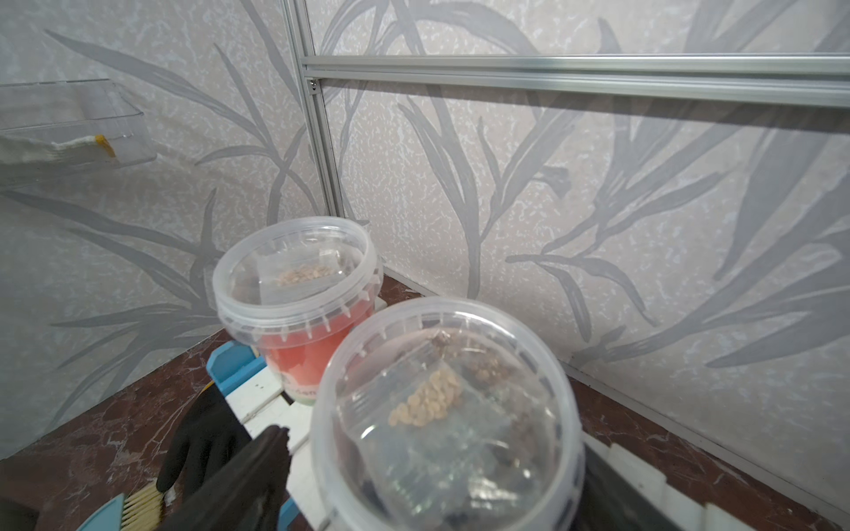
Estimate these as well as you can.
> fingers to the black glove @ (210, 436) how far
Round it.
~43 cm
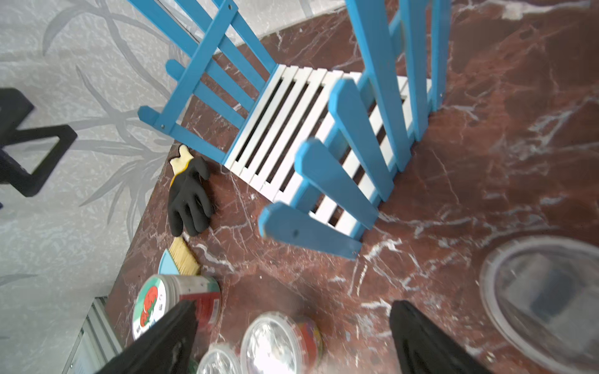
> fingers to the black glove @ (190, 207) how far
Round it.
~38 cm
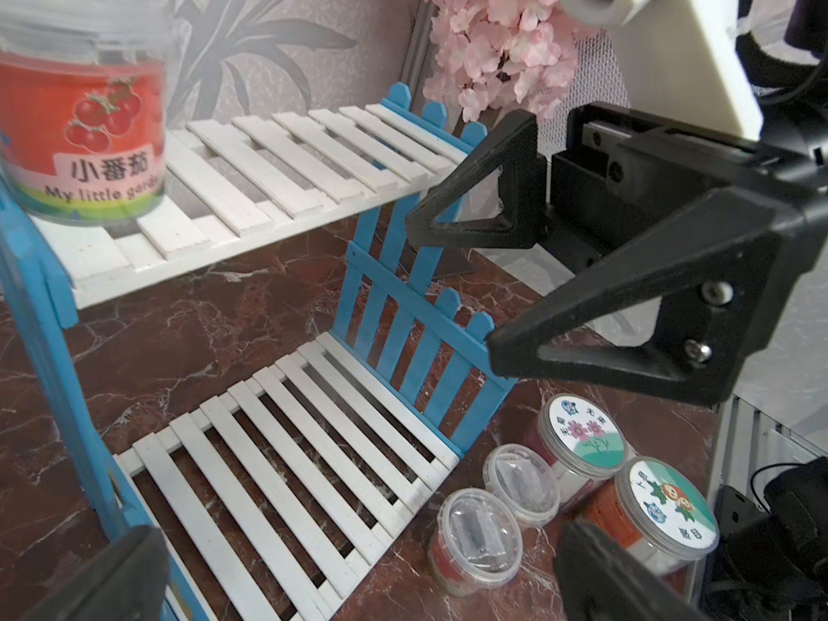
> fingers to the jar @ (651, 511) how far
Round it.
~38 cm
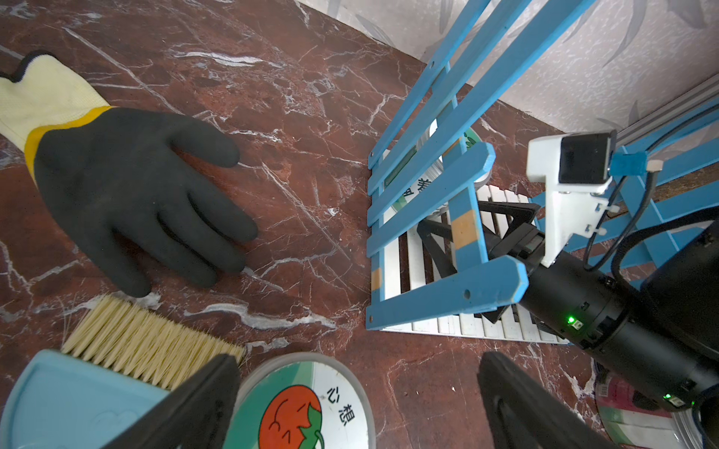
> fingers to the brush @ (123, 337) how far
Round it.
~18 cm
